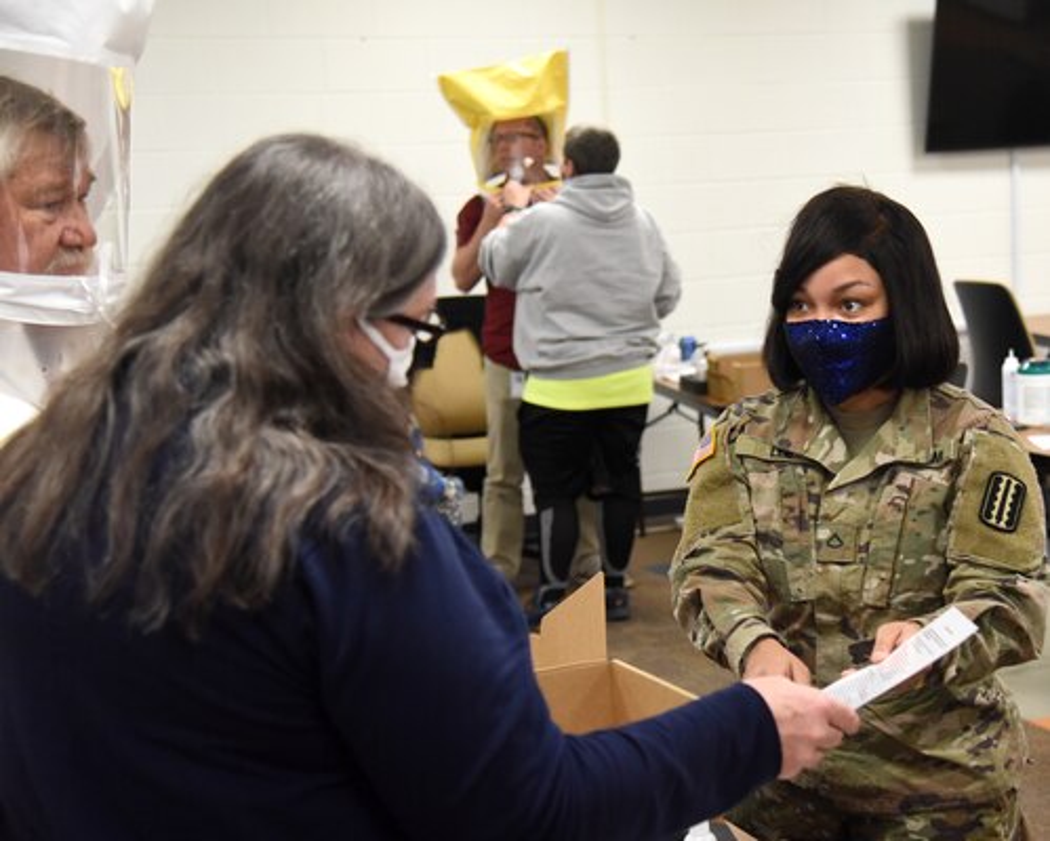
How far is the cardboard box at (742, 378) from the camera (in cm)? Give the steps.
Edge pixels: (706, 379), (770, 379)
True size ≈ 20.9 cm
Size in pixels = 770 − 706 = 64 px
Focal length ≈ 1390 px
Distance = focal length × true size / size in pixels = 1390 × 20.9 / 64 = 453.9 cm
